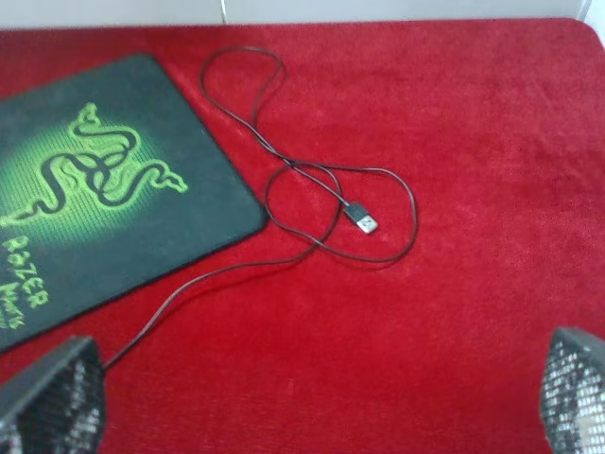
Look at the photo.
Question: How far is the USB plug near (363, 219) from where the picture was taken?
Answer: 18.5 in

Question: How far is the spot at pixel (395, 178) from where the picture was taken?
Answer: 19.8 in

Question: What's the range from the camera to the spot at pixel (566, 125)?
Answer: 21.1 in

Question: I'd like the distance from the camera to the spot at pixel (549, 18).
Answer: 25.2 in

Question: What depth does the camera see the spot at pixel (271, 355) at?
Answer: 16.1 in

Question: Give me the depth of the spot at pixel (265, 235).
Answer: 18.5 in

